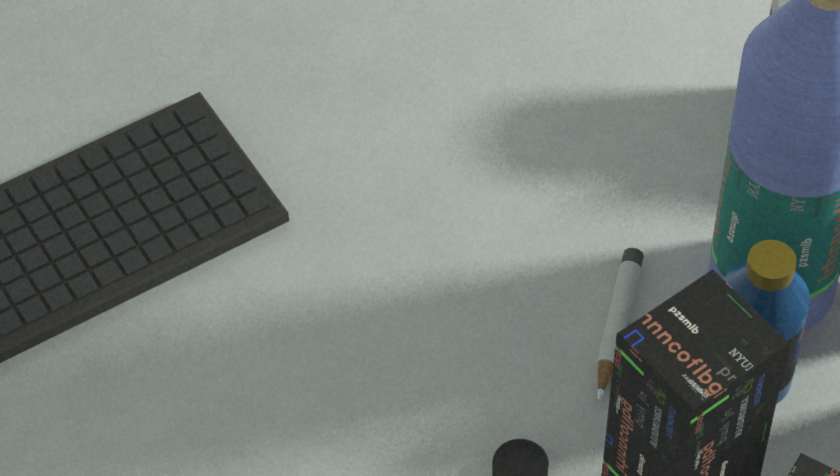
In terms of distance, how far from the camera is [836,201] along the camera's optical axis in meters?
1.42

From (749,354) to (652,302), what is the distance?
0.28 meters

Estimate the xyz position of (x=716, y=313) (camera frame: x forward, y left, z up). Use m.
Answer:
(1.280, -0.168, -0.043)

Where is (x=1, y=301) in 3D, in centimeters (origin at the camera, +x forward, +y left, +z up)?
(153.0, 28.3, -4.3)

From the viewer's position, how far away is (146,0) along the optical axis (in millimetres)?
1715

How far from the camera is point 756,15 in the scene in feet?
5.58

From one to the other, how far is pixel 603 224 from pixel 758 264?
0.661 ft

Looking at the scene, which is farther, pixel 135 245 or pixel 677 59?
pixel 677 59

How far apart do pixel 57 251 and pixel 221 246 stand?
112 mm

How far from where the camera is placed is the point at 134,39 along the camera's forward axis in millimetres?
1692

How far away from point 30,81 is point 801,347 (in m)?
0.59

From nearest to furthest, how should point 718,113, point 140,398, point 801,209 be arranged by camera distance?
point 801,209, point 140,398, point 718,113

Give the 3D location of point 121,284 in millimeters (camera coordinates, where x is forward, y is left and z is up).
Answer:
(1542, 204, -31)

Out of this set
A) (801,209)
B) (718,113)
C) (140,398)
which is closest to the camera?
(801,209)

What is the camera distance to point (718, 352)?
1.26 m

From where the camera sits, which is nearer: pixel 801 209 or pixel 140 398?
pixel 801 209

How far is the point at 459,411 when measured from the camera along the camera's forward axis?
1.50 metres

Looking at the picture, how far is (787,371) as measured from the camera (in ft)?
4.82

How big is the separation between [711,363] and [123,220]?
0.49m

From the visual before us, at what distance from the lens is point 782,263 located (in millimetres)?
1403

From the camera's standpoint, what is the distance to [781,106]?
4.411ft

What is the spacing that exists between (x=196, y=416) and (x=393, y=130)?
0.27 meters
